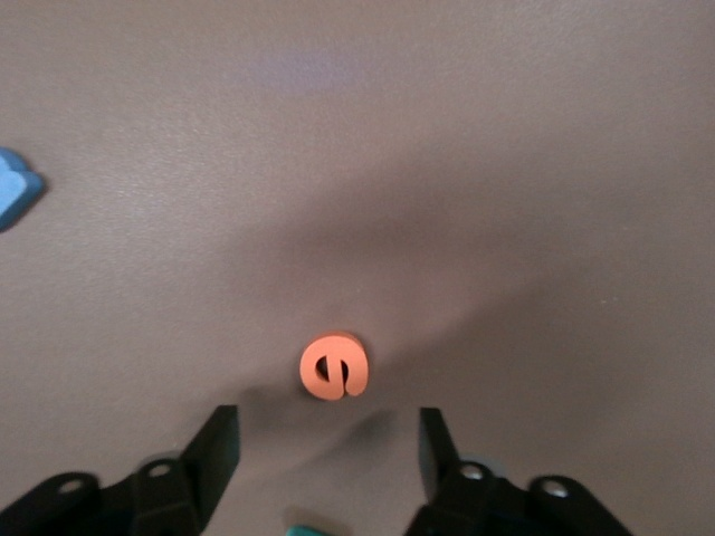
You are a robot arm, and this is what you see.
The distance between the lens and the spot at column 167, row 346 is 16.8 centimeters.
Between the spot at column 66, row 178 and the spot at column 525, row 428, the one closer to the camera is the spot at column 66, row 178.
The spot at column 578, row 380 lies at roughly 18.1 centimeters from the camera.
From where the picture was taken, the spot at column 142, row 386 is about 16.9 centimeters away.
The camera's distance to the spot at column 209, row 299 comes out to 16.7 centimeters.
